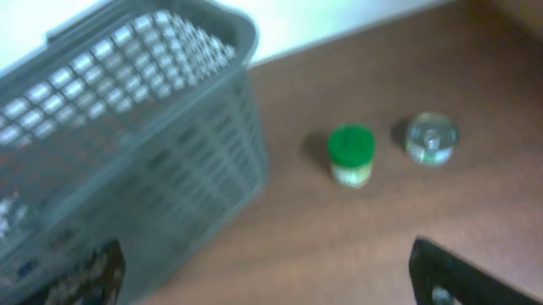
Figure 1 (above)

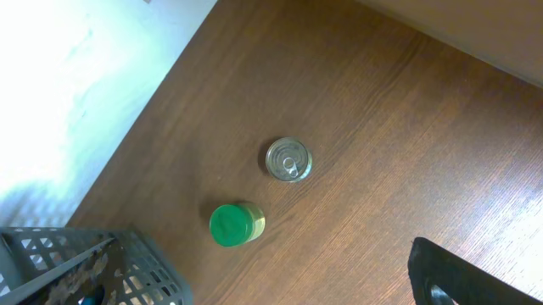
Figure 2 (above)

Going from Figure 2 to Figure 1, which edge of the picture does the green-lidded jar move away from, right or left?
left
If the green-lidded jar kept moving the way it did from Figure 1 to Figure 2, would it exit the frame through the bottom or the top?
the bottom
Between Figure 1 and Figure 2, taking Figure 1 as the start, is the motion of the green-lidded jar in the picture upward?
no
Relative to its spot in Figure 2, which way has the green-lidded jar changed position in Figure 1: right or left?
right
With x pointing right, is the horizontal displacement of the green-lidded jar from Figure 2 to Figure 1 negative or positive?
positive
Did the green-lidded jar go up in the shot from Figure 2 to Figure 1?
yes
